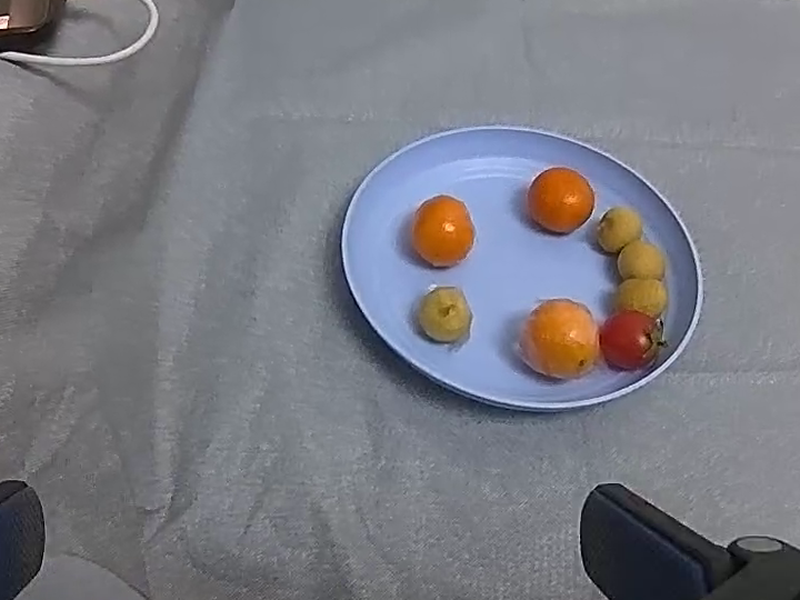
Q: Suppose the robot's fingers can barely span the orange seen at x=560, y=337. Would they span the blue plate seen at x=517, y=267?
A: No
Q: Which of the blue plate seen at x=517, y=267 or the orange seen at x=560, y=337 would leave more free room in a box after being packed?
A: The orange
